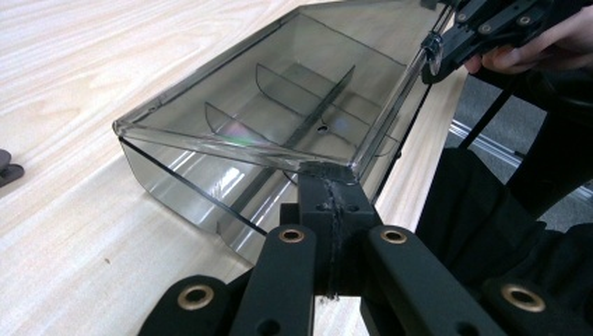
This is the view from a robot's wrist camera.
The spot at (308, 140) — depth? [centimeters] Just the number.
22.9
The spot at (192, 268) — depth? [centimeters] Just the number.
16.0
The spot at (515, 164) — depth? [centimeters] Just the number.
125.8
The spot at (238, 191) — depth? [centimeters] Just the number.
19.3
